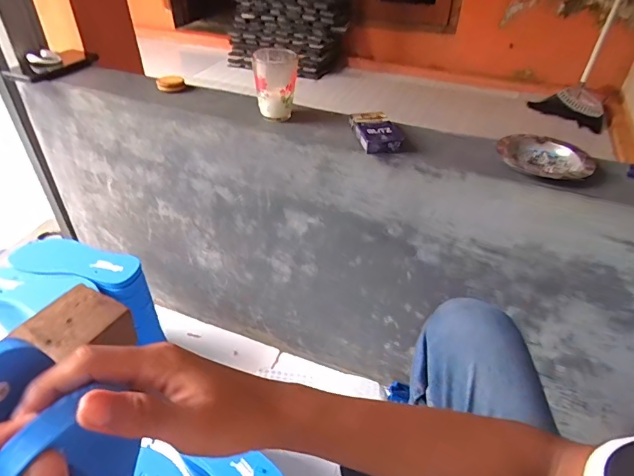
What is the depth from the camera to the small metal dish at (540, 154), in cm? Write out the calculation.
Edges: (496, 147), (596, 167)
Actual size across the line of sight ≈ 13.5 cm
Apparent size = √((596 - 496)² + (167 - 147)²) = 102 px
Focal length ≈ 430 px
Distance = focal length × actual size / apparent size = 430 × 13.5 / 102 = 56.9 cm
